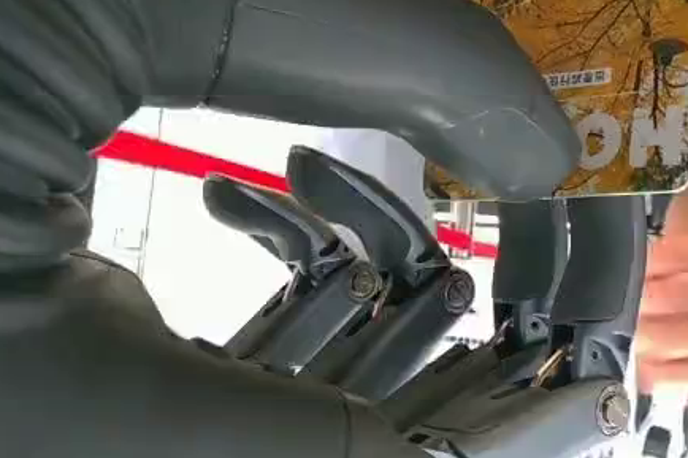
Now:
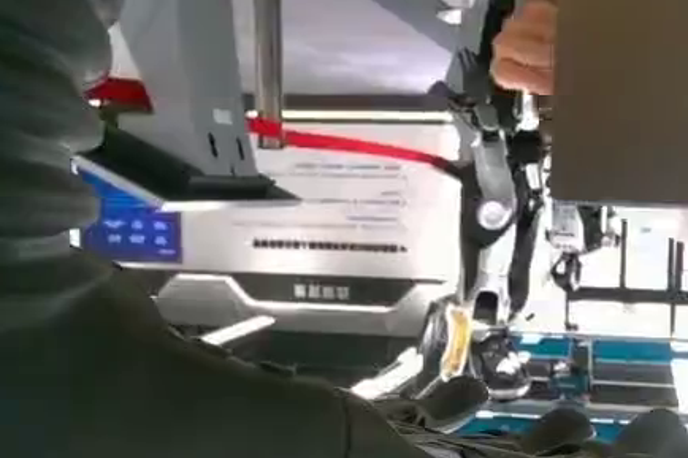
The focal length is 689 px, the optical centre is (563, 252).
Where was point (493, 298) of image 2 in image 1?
[665, 434]
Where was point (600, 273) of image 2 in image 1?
out of view
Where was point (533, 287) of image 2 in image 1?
out of view
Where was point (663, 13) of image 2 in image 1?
out of view
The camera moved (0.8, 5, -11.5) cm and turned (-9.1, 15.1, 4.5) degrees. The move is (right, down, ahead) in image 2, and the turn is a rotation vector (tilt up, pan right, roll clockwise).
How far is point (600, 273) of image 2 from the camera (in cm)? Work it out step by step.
Same point in image 1: out of view, so can't triangulate
Estimated depth ≈ 654.2 cm
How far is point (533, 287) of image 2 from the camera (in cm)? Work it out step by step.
Same point in image 1: out of view, so can't triangulate
Estimated depth ≈ 223.7 cm
